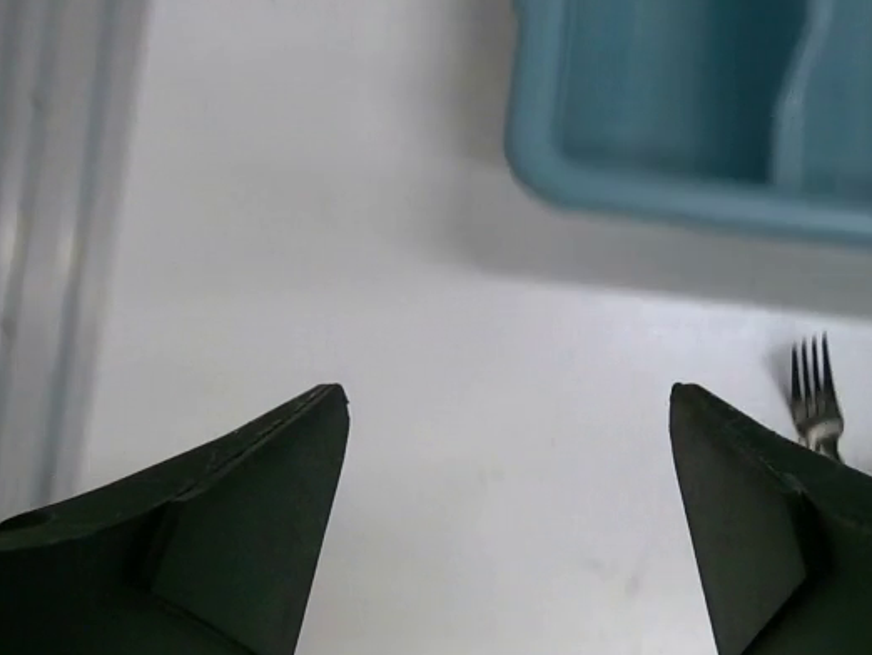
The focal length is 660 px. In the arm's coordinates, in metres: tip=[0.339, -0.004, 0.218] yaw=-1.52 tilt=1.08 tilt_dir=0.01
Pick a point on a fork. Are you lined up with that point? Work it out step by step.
Fork: at (816, 408)
Going straight down, the gripper lands at: (486, 427)
Error right in the image: about 0.180 m
Error up in the image: about 0.010 m
Image right, in the arm's axes = (cos(yaw), sin(yaw)) = (cos(-1.52), sin(-1.52)) = (0.051, -0.999)
Image up, in the arm's axes = (-sin(yaw), cos(yaw)) = (0.999, 0.051)
Move = error right * image right + error up * image up = 0.180 * (0.051, -0.999) + 0.010 * (0.999, 0.051) = (0.019, -0.179) m
New position = tip + move = (0.339, -0.004) + (0.019, -0.179) = (0.358, -0.183) m
Length of the move = sqrt(0.019^2 + (-0.179)^2) = 0.180 m
Lined up (within 0.02 m)? 0.180 >= 0.02, so no
